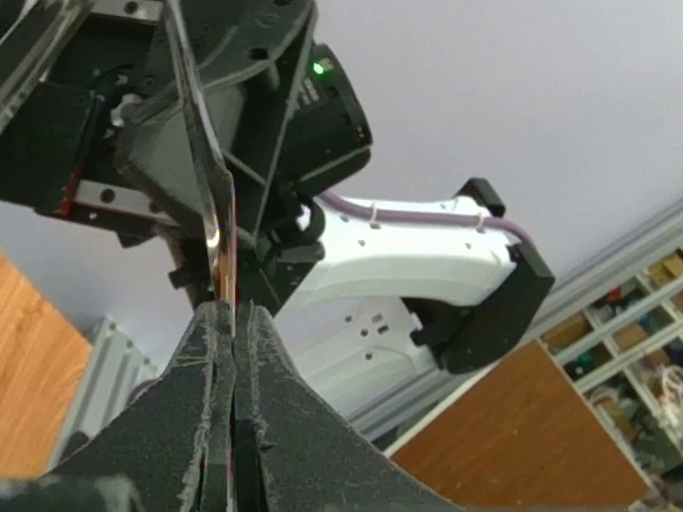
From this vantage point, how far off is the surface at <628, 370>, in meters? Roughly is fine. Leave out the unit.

5.42

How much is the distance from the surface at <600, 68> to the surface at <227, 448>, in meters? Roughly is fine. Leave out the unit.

0.87

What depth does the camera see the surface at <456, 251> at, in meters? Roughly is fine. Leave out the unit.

0.55

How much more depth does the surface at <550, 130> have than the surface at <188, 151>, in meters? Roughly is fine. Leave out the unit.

0.64

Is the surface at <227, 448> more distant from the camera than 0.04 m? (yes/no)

Yes.

